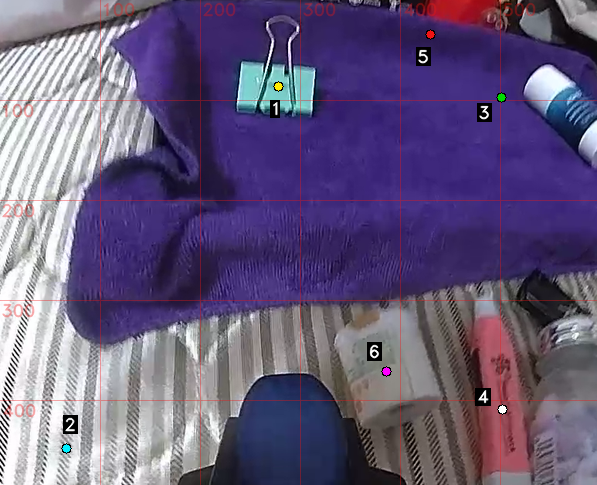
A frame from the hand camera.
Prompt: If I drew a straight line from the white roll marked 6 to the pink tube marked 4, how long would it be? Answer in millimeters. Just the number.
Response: 51

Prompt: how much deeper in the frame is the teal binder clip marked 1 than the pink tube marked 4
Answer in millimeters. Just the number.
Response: 102

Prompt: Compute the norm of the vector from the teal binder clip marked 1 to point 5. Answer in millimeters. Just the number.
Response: 144

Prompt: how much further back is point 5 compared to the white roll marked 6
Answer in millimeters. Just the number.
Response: 179

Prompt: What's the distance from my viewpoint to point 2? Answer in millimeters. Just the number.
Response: 132

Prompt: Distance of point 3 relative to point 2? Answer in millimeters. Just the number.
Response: 344

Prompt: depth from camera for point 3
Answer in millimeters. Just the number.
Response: 319

